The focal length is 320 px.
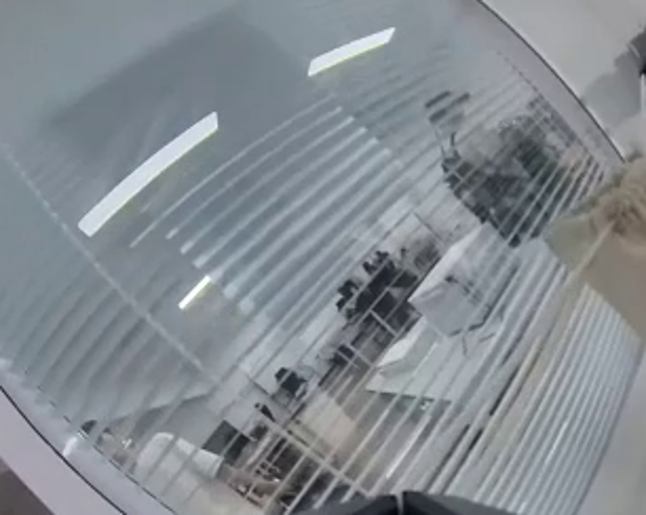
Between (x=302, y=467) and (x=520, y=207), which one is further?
(x=520, y=207)

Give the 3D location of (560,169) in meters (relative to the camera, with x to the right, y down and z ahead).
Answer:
(0.457, -0.203, 0.543)

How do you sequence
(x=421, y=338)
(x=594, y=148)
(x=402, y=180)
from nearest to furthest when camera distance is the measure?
(x=421, y=338)
(x=402, y=180)
(x=594, y=148)

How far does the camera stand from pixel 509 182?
494mm

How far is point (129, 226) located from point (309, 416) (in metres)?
0.28

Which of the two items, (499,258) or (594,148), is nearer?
(499,258)

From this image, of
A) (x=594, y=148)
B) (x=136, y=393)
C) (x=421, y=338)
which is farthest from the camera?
(x=594, y=148)

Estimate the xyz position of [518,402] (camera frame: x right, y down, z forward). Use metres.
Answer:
(0.271, 0.192, 0.356)

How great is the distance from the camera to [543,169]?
0.53 metres

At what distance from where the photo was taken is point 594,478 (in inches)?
11.36

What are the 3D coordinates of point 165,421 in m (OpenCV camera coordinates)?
(-0.161, 0.150, 0.278)

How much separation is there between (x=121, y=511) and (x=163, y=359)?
0.15 m

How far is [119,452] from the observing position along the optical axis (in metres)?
0.25

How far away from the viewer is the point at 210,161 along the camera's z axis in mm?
394

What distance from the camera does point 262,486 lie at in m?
0.27

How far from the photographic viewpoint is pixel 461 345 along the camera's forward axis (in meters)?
0.37

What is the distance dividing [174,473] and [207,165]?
1.107ft

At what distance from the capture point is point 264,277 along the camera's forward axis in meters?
0.36

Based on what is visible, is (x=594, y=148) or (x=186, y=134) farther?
(x=594, y=148)

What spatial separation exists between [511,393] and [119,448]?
0.48 m

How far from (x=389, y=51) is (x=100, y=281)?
55.3 centimetres

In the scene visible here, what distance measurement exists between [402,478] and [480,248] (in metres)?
0.34

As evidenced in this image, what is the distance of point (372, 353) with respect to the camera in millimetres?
349
